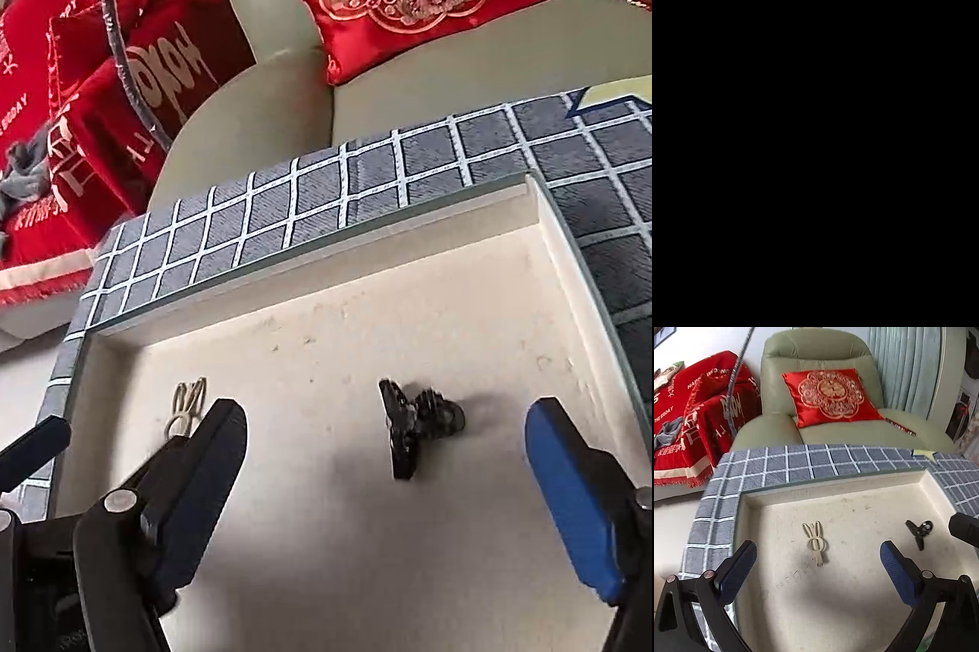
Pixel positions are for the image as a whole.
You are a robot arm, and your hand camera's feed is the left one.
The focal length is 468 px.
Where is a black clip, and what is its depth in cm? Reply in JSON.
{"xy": [416, 424], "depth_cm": 17.3}
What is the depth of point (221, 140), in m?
0.532
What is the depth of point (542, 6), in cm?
52.6
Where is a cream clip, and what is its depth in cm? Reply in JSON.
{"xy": [187, 410], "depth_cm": 23.5}
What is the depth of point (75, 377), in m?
0.246
